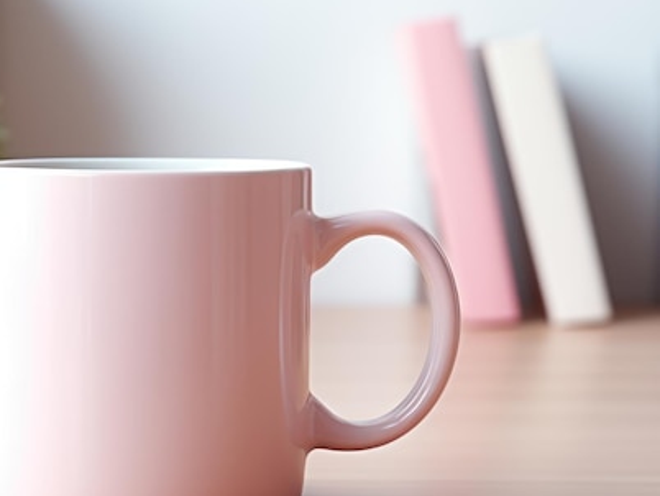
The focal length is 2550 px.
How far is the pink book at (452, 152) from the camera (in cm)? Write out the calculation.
Endpoints: (427, 21), (493, 325)
Real size ≈ 16.7 cm
Size in the image = √((493 - 427)² + (325 - 21)²) = 311 px
Depth = focal length · real size / size in the image = 2550 · 16.7 / 311 = 136.9 cm
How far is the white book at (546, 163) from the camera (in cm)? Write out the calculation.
Endpoints: (511, 37), (584, 324)
Real size ≈ 15.9 cm
Size in the image = √((584 - 511)² + (324 - 37)²) = 296 px
Depth = focal length · real size / size in the image = 2550 · 15.9 / 296 = 137.0 cm
